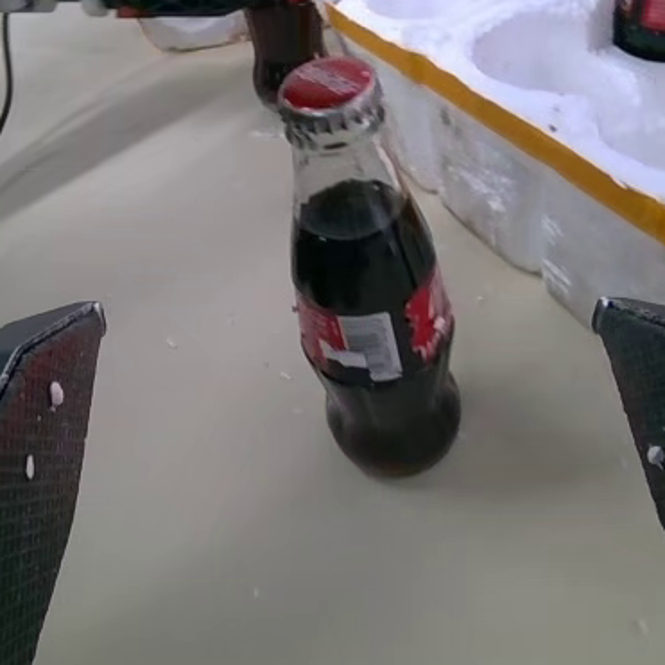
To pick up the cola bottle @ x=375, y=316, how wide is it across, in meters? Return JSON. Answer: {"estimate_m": 0.046}
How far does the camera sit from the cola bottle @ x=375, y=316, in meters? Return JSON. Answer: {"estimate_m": 0.227}
